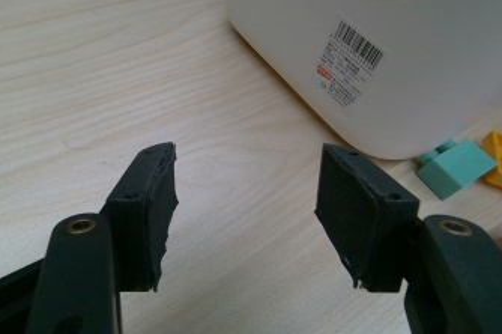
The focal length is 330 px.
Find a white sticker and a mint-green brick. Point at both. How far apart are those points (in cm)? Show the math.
White sticker: at (352, 56), depth ≈ 14.4 cm
Mint-green brick: at (454, 167), depth ≈ 16.5 cm
Offset in the image plane ≈ 7.9 cm
Depth offset = 16.5 − 14.4 = 2.1 cm
Total distance = √(offset in the image plane² + depth offset²) = √(7.9² + 2.1²) = 8.2 cm
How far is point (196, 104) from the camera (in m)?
0.192
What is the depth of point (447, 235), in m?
0.065
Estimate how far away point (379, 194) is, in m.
0.073
